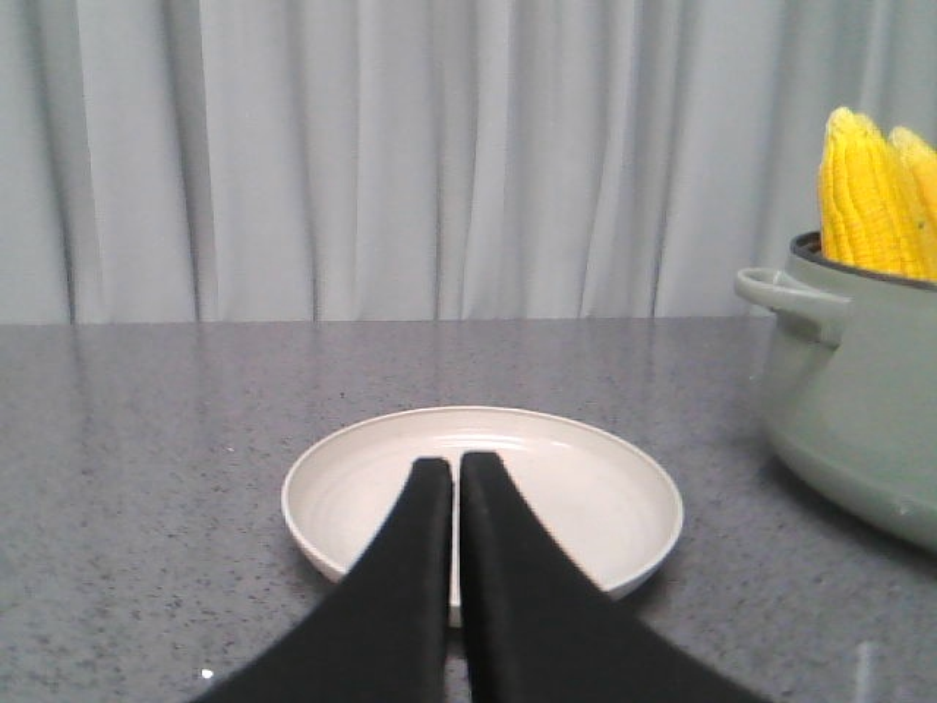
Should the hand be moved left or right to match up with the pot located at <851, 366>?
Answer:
Right.
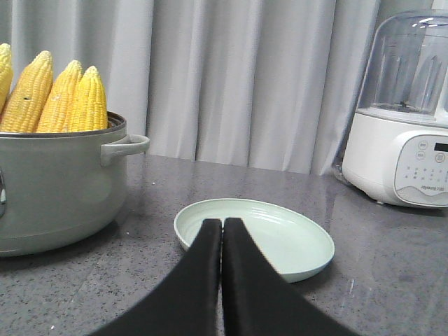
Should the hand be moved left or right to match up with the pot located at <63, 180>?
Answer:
Left.
